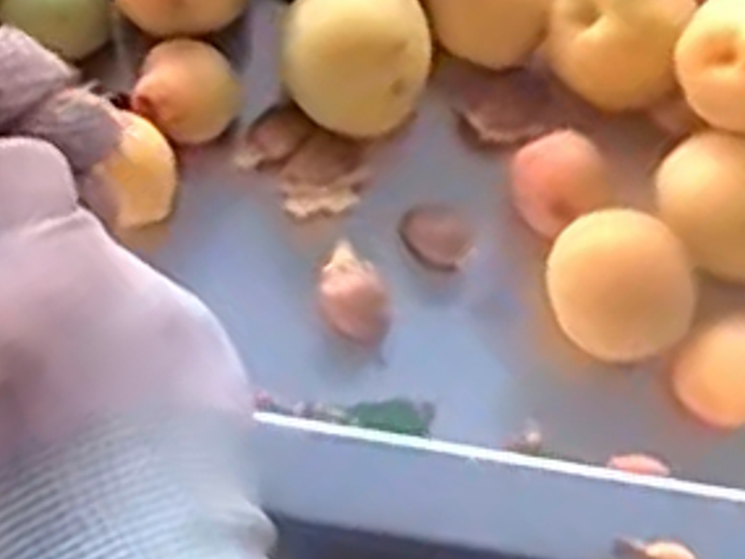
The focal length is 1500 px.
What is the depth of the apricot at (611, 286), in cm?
44.0
